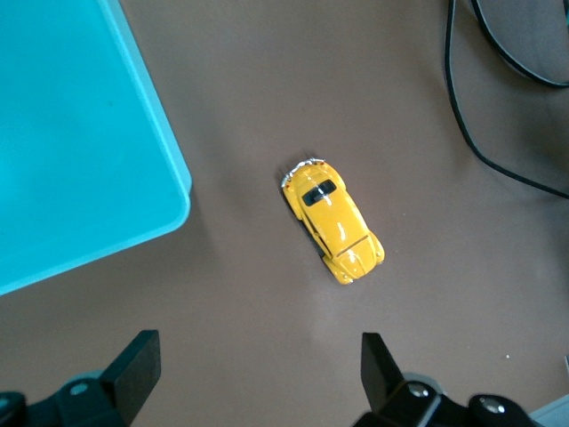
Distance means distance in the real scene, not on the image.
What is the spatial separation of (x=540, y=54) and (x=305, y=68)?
0.679 ft

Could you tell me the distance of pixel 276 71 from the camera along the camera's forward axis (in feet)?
0.87

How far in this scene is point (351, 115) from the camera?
0.920 feet

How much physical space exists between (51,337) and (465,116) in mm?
391

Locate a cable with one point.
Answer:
[477,153]

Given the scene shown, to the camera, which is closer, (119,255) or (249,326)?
(119,255)

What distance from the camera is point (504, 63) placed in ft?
0.95

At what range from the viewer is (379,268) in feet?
1.01

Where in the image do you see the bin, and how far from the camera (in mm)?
[133,178], 263 mm

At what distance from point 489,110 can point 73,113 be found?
13.23 inches

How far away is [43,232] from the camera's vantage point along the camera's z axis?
26.0cm

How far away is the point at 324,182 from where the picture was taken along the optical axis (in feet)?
0.85

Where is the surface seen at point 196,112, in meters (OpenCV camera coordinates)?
(-0.069, -0.078, 0.262)

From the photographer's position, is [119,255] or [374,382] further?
[119,255]

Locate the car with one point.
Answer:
[333,220]

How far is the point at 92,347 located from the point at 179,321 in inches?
2.90

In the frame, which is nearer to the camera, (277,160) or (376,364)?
(376,364)

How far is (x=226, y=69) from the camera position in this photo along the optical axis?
0.851ft

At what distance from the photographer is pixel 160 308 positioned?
286mm

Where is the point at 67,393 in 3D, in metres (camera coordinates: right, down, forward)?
(-0.066, 0.053, 0.102)
